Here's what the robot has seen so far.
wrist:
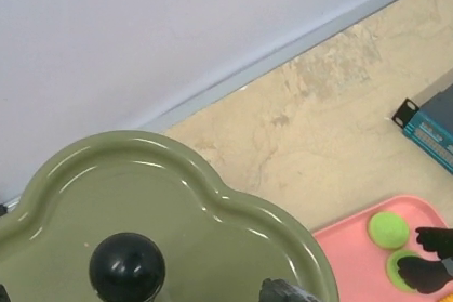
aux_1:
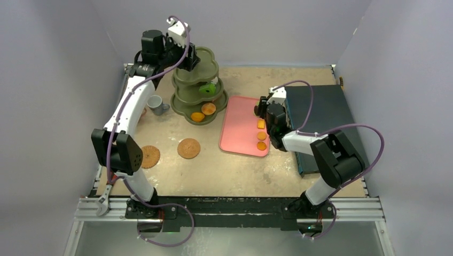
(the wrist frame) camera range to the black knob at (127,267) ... 17cm
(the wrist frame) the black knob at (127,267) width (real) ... 3cm
